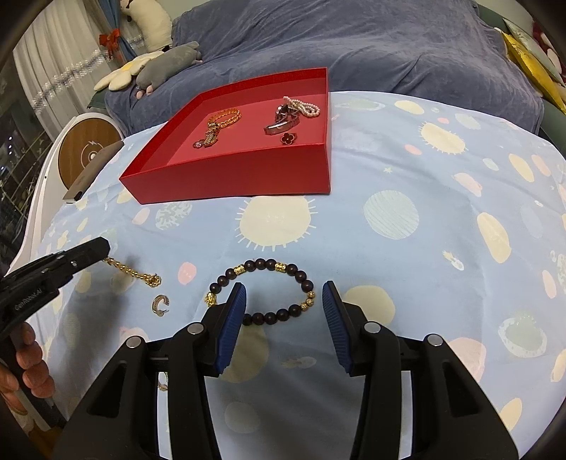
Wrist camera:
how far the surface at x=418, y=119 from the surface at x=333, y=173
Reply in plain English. Looks like 17.3 cm.
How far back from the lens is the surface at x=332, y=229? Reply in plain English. The depth is 16.1 cm.
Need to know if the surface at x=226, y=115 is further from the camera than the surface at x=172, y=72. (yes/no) No
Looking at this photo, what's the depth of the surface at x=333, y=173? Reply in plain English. Approximately 19.4 cm.
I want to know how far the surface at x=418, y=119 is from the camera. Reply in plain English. 22.7 cm, roughly.
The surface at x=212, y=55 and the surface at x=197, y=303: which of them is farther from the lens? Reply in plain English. The surface at x=212, y=55 lies farther out.
